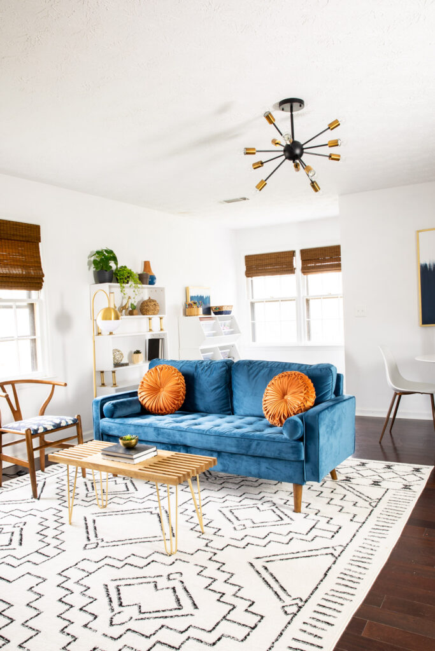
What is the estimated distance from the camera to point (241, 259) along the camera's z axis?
827 cm

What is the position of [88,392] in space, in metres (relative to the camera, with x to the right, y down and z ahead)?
(-1.40, 0.73, 5.33)

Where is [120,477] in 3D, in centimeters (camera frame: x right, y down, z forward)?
(-77, 121, 393)

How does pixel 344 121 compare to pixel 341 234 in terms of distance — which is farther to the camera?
pixel 341 234

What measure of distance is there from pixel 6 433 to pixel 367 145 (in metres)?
4.05

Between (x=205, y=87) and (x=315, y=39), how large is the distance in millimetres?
730

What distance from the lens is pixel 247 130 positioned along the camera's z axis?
3.66m

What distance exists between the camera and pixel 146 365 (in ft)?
19.1

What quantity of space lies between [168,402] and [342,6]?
2.98 m

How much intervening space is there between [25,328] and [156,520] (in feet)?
8.55

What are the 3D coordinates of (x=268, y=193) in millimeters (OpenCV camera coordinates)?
(593, -1539, 5734)

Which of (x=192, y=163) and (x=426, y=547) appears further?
(x=192, y=163)

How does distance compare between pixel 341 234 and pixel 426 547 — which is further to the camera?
pixel 341 234

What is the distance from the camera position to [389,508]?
122 inches

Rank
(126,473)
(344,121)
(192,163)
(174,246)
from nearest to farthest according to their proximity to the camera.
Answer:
(126,473) → (344,121) → (192,163) → (174,246)

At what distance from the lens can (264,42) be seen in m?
2.48

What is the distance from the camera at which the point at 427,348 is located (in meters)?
5.51

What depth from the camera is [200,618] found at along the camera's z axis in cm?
205

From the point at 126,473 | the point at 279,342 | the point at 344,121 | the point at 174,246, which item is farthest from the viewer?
the point at 279,342

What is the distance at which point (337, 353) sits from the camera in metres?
7.51

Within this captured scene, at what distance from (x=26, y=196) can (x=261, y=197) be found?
267 centimetres

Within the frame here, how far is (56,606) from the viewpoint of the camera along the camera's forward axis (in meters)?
2.17

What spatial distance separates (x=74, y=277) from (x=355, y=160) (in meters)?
3.02
